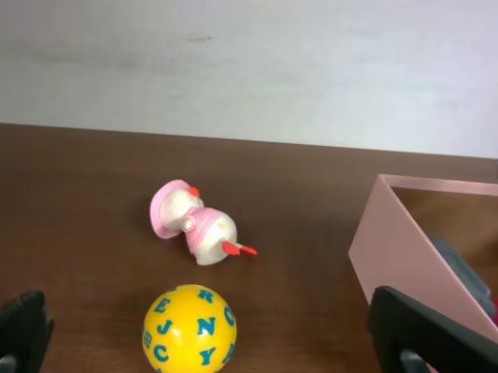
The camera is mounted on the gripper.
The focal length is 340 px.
the yellow ball up/down from approach axis (gripper frame) = 111 millimetres down
the pink toy seen at (181, 213) left/right from fingers = 33 millimetres left
gripper lateral delta to the yellow ball = 15 millimetres left
gripper approach offset of the yellow ball = 87 millimetres
